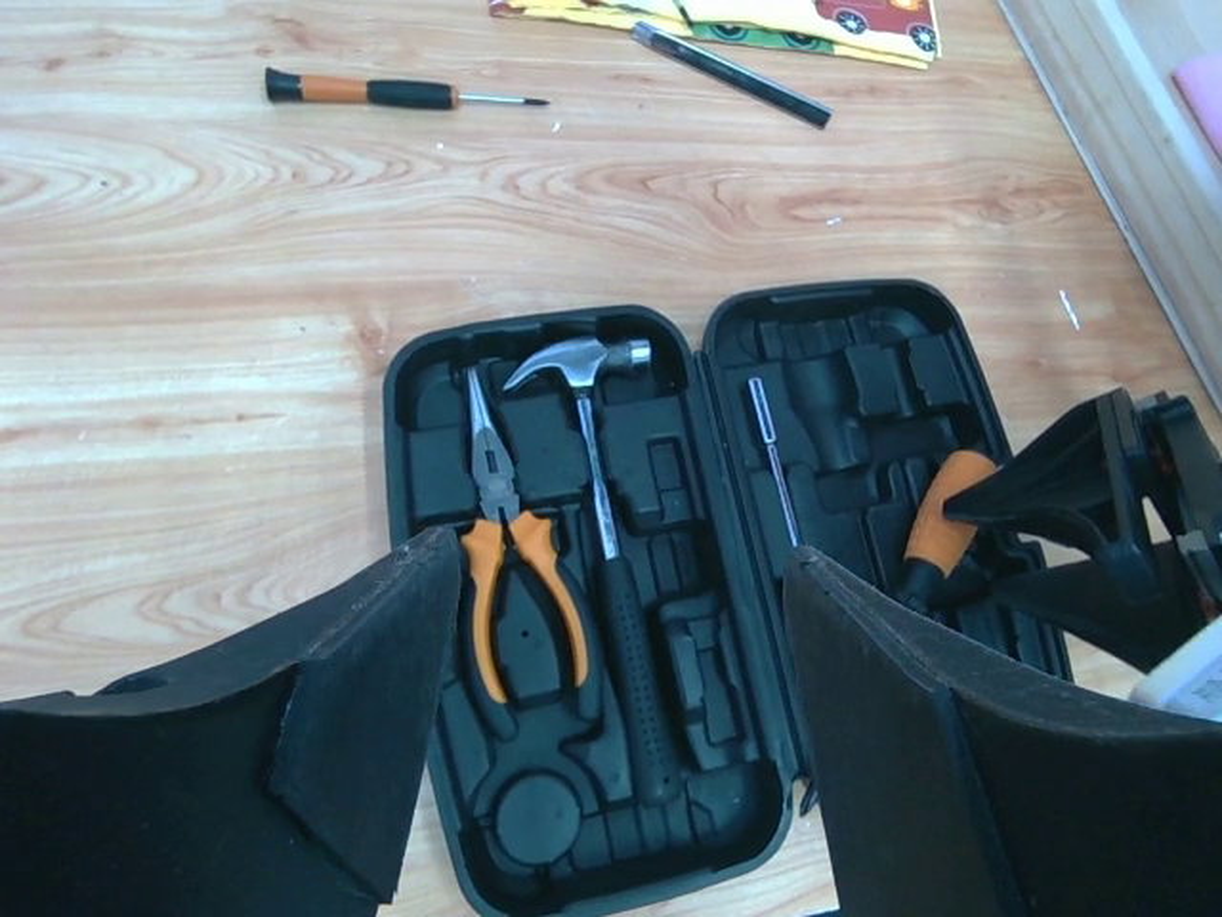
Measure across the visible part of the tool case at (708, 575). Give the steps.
Actual span ≈ 23.6 cm
Endpoints: (683, 335), (741, 872)
Span in pixels = sqrt((741 - 683)^2 + (872 - 335)^2) = 540 px
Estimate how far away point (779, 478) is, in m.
0.359
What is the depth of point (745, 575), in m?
0.338
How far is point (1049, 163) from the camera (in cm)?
47.1
